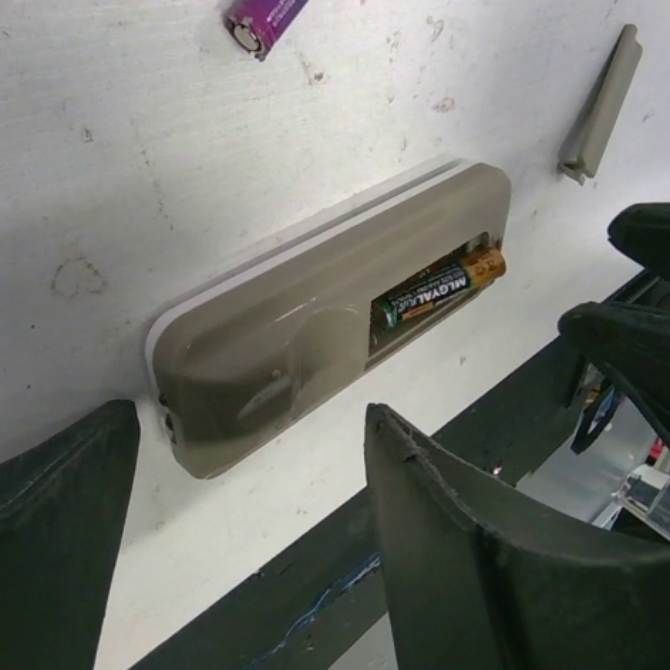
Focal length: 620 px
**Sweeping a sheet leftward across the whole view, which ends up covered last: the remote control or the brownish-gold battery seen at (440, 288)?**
the remote control

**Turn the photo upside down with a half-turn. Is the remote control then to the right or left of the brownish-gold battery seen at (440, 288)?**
right

